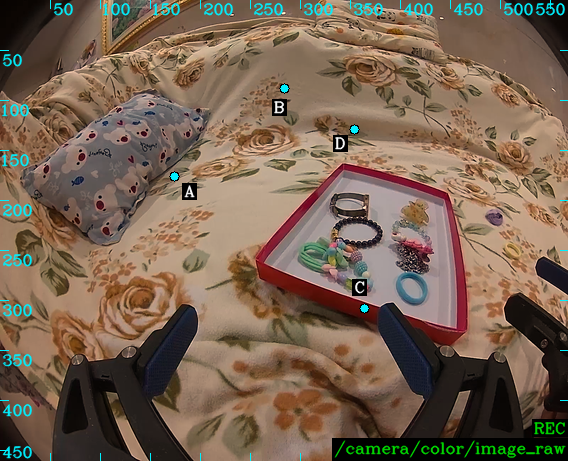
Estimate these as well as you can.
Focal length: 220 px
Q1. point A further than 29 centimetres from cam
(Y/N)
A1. Y

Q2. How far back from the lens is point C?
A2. I'd say 16.8 centimetres.

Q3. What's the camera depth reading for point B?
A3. 52.0 centimetres.

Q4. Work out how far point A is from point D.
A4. About 52.8 centimetres, straight-line.

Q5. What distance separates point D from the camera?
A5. Roughly 54.5 centimetres from the viewpoint.

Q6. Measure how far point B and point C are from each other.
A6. It's about 61.7 centimetres.

